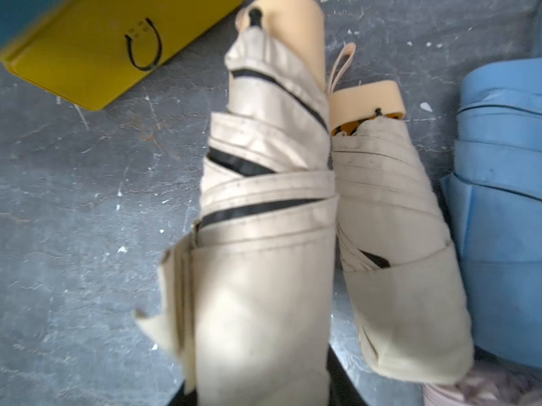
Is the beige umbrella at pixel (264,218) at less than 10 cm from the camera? yep
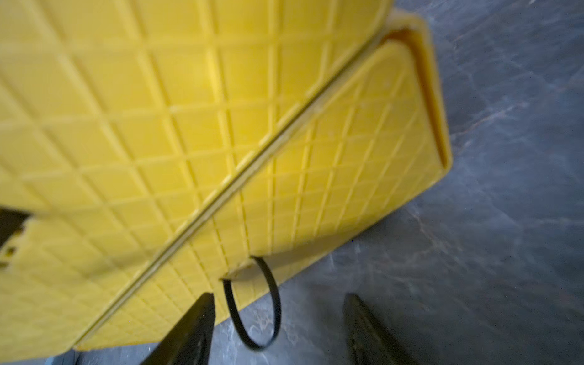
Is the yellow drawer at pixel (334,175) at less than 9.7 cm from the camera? yep
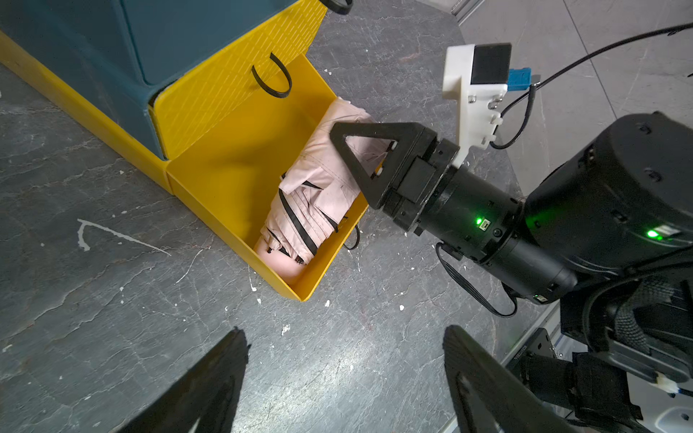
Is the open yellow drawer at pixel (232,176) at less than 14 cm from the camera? nope
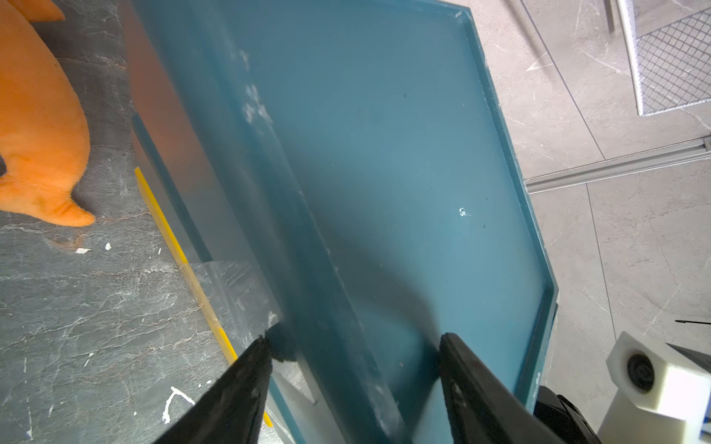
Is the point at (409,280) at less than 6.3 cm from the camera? nope
